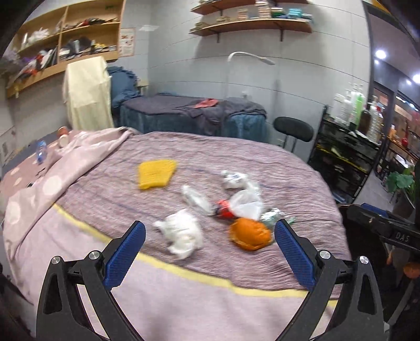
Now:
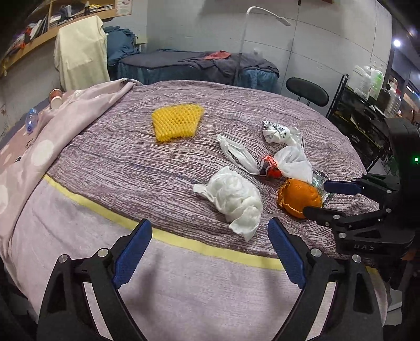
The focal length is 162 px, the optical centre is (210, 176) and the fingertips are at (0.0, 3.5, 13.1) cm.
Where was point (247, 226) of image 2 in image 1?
[181, 249]
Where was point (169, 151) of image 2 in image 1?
[147, 197]
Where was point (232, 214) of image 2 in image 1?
[174, 241]
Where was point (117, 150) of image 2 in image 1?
[111, 193]
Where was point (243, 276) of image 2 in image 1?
[178, 283]
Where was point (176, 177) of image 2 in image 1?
[148, 215]
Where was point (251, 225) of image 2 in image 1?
[185, 248]
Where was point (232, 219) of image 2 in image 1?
[174, 244]
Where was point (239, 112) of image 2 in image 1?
[207, 163]
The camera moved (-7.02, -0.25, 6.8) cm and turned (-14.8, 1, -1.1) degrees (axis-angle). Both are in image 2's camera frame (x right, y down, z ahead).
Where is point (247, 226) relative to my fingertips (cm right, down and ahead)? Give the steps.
Same point in image 1: (181, 249)
Lens distortion: too large to triangulate
Estimated depth ≈ 12.7 cm
Right of the camera ≈ 3.0 cm
Down from the camera ≈ 4.2 cm
Offset = (right, down, depth) − fingertips = (3.0, 4.2, 12.7) − (0.0, 3.5, 13.1) = (3.0, 0.7, -0.4) cm
Between the fingers? maybe
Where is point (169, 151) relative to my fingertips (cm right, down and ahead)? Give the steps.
Same point in image 1: (147, 197)
Lens distortion: too large to triangulate
Estimated depth ≈ 23.2 cm
Right of the camera ≈ -6.1 cm
Down from the camera ≈ -3.7 cm
Offset = (right, down, depth) − fingertips = (-6.1, -3.7, 23.2) − (0.0, 3.5, 13.1) = (-6.1, -7.2, 10.1) cm
Between the fingers? no
